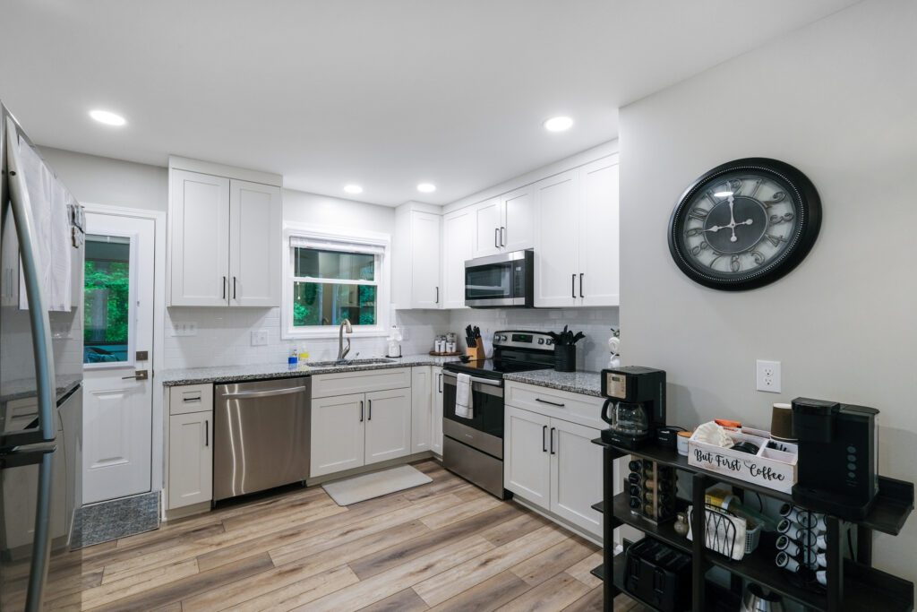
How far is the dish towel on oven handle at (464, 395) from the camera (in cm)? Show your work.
Edges: (464, 373), (464, 418)
Physical size ≈ 35.2 cm
Size in the image = 418 − 373 = 45 px
Focal length ≈ 430 px
Distance from the camera = focal length × physical size ÷ size in the image = 430 × 35.2 ÷ 45 = 336.4 cm
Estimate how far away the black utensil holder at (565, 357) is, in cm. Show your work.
Edges: (565, 343), (565, 372)
Physical size ≈ 20.4 cm
Size in the image = 372 − 343 = 29 px
Distance from the camera = focal length × physical size ÷ size in the image = 430 × 20.4 ÷ 29 = 302.5 cm
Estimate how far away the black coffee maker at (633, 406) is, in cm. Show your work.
Edges: (633, 366), (633, 447)
Physical size ≈ 36.8 cm
Size in the image = 447 − 366 = 81 px
Distance from the camera = focal length × physical size ÷ size in the image = 430 × 36.8 ÷ 81 = 195.4 cm
